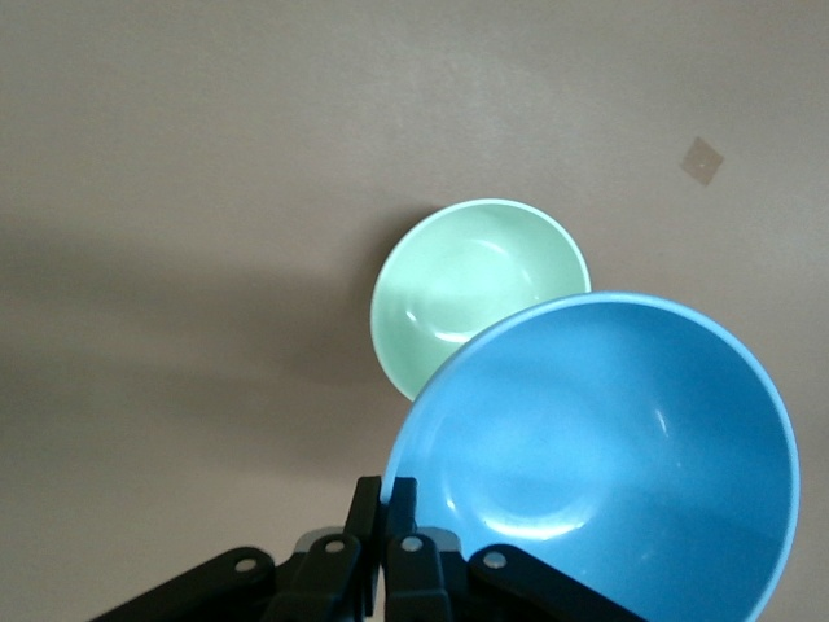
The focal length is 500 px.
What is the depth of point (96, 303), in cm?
30.1
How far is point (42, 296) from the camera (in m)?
0.293
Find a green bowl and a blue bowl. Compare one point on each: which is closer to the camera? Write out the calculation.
Green bowl: at (482, 259), depth ~ 32.2 cm
Blue bowl: at (605, 434), depth ~ 18.2 cm
Comparison: 18.2 < 32.2
Closer: blue bowl
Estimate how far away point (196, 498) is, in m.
0.348
